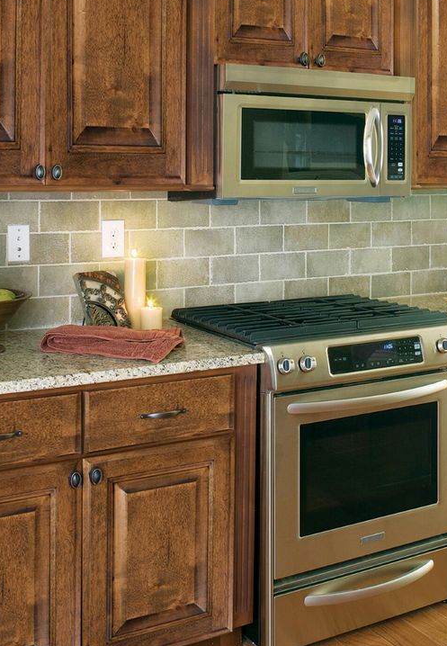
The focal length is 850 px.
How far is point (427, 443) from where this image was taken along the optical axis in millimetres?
2817

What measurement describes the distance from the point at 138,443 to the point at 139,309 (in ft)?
1.93

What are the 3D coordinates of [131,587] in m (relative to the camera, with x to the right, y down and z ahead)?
(-0.25, 0.73, 2.36)

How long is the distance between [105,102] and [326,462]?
1262 mm

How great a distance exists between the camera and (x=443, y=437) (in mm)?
2836

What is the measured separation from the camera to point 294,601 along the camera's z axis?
8.46 ft

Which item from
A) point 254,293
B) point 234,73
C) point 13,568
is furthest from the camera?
point 254,293

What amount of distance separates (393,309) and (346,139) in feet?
1.99

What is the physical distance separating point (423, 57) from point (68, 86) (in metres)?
1.37

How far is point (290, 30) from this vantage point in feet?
8.91

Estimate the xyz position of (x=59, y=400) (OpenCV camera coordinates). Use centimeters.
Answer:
(-42, 20, 219)

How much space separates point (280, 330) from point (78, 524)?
80cm

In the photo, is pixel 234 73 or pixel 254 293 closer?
pixel 234 73

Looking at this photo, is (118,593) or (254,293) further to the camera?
(254,293)

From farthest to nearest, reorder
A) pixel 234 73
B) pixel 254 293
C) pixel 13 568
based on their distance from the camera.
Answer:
pixel 254 293 > pixel 234 73 > pixel 13 568

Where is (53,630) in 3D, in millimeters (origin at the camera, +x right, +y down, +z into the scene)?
(-447, 808, 2272)

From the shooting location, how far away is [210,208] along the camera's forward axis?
307 centimetres

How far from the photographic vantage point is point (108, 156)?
248 centimetres

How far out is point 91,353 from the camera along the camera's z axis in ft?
7.89

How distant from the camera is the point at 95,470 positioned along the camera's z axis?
2.26 m

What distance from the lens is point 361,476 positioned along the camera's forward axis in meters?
2.67

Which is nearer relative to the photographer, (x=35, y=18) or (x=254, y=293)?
(x=35, y=18)

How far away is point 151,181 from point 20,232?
480mm
